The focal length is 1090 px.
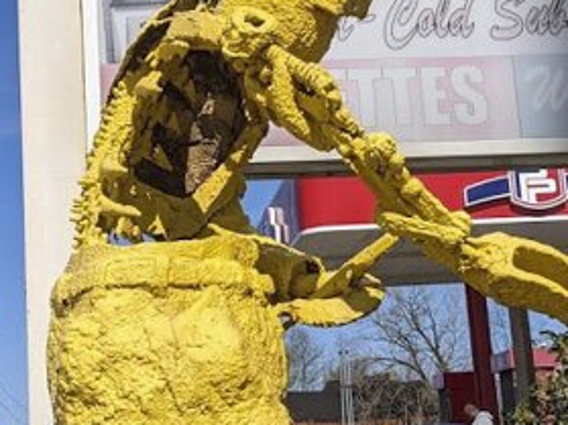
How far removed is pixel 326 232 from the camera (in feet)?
37.1

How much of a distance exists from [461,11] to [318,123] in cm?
389

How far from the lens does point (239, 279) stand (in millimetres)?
2887

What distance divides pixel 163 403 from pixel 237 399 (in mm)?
182

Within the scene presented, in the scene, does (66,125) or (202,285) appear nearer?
(202,285)

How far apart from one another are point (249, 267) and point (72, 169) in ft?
11.8

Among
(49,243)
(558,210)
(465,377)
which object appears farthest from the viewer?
(465,377)

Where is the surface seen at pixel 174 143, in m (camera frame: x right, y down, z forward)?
(-0.34, -0.21, 3.45)

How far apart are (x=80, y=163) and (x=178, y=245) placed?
12.2ft

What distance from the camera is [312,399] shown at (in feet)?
162

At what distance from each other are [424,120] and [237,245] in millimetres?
3683

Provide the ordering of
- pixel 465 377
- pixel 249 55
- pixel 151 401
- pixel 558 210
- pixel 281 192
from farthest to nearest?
1. pixel 465 377
2. pixel 281 192
3. pixel 558 210
4. pixel 249 55
5. pixel 151 401

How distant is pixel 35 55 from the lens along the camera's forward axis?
652cm

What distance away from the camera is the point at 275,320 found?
9.79 feet

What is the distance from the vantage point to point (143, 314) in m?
2.73

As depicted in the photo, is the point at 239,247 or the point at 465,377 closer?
the point at 239,247

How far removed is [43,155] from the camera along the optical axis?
647 centimetres

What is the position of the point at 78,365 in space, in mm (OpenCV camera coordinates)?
(-516, 383, 2715)

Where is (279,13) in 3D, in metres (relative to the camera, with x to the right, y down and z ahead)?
(-0.01, -0.59, 3.33)

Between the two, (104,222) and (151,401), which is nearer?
(151,401)

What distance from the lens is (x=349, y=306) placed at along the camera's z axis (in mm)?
3546

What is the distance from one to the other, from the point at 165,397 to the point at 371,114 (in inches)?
162

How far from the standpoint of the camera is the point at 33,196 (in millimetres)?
6397
